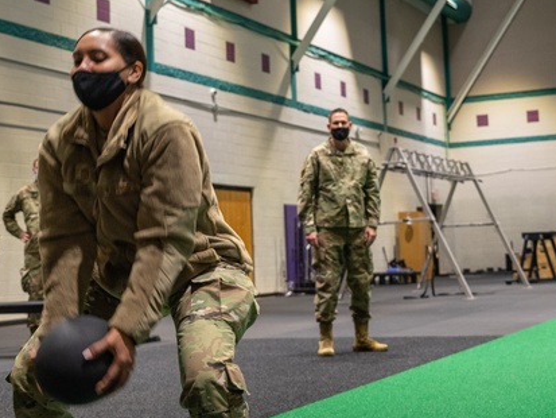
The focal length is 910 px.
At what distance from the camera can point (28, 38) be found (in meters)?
12.9

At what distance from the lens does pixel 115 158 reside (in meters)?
2.45

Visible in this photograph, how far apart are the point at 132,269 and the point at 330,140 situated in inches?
201

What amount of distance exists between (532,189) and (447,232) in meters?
2.69

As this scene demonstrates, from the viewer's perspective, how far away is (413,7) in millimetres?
27098

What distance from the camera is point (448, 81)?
28913 mm

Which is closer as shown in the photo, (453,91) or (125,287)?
(125,287)

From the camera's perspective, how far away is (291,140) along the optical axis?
65.6 feet

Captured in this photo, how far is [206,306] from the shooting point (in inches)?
99.0

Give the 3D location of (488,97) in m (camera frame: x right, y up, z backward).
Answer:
(6.25, 3.33, -28.20)

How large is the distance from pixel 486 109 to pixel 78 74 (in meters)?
26.8

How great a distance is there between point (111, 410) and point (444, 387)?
2.00 metres

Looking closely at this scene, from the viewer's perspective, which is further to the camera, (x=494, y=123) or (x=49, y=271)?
(x=494, y=123)

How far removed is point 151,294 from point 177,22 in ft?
47.4

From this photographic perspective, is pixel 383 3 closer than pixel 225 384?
No

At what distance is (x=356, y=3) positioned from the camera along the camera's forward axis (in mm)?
23358

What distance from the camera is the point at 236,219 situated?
1764 centimetres

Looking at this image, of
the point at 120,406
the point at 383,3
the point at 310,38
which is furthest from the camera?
the point at 383,3

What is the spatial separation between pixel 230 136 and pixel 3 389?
11.9 m

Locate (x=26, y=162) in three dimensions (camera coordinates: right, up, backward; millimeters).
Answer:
(-3604, 665, -12797)

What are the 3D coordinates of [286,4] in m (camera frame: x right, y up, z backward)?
(0.15, 4.43, -20.00)

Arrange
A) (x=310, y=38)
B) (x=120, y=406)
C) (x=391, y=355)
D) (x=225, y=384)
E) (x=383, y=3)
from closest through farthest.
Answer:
1. (x=225, y=384)
2. (x=120, y=406)
3. (x=391, y=355)
4. (x=310, y=38)
5. (x=383, y=3)

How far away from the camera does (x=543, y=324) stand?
31.4 feet
